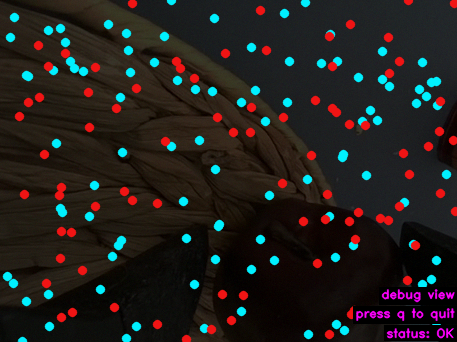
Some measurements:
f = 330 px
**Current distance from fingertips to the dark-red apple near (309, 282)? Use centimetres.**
The dark-red apple near (309, 282) is 2.1 cm away.

